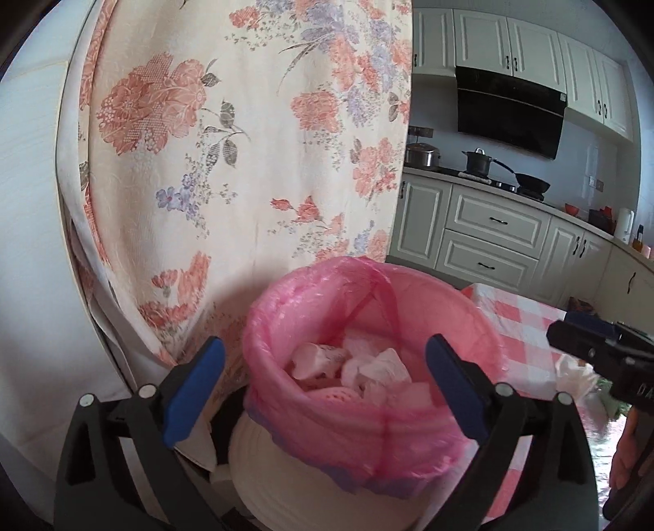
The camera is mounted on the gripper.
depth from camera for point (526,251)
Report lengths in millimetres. Close to 1290 millimetres.
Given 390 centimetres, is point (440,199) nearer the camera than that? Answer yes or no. yes
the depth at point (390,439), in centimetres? 12.0 centimetres from the camera.
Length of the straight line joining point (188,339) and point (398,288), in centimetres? ~25.7 centimetres
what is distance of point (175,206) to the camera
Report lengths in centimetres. Depth: 18.3 centimetres.
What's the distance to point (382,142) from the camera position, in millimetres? Close to 520 millimetres.
